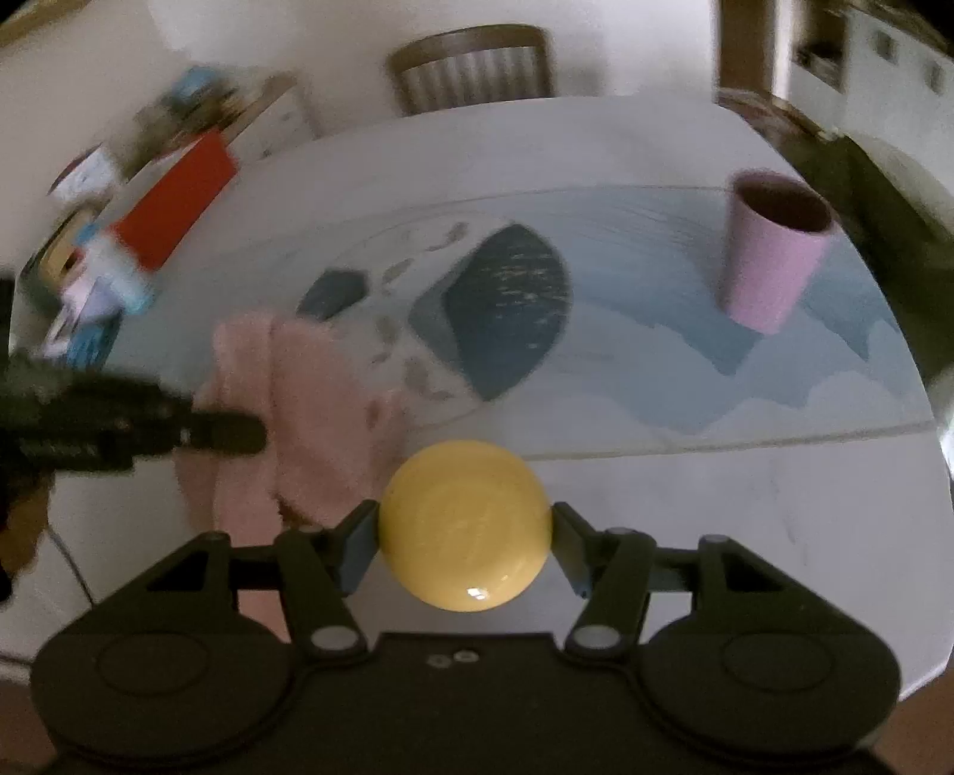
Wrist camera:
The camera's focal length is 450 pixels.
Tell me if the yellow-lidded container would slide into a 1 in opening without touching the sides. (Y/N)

N

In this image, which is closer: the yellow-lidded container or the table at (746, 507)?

the yellow-lidded container

